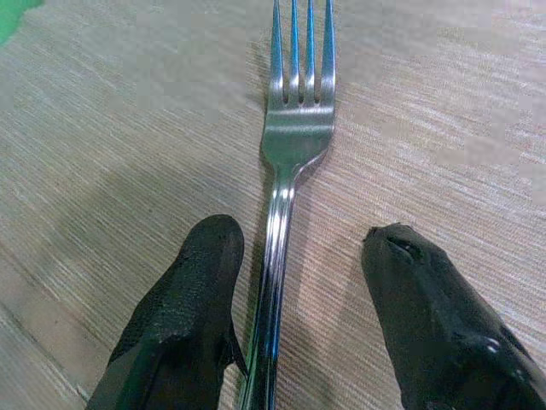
sensor-to-surface at <400, 190> distance (cm): 11.8
depth reading for the surface at <35, 102> (cm): 17.5
range the surface at <512, 54> to the surface at <58, 342> (cm): 19.4
the surface at <241, 54> depth from viewpoint (cm): 15.8
the surface at <392, 173> camera range (cm): 12.0
measured depth of the surface at <362, 284> (cm): 10.7
the surface at <58, 342> camera distance (cm): 11.9
